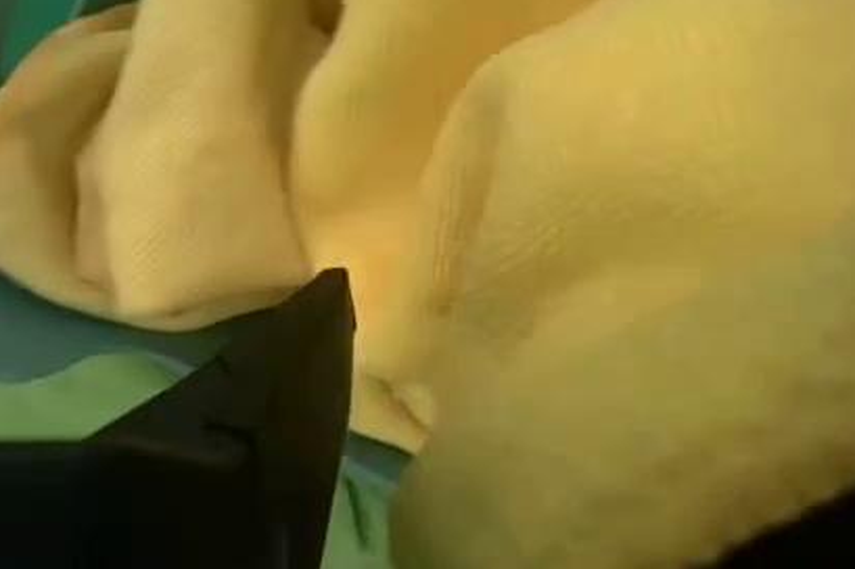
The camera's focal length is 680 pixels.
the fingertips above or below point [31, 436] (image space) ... above
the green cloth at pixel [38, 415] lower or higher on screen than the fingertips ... lower
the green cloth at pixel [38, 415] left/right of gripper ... left
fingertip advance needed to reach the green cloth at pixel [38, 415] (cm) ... 11.0
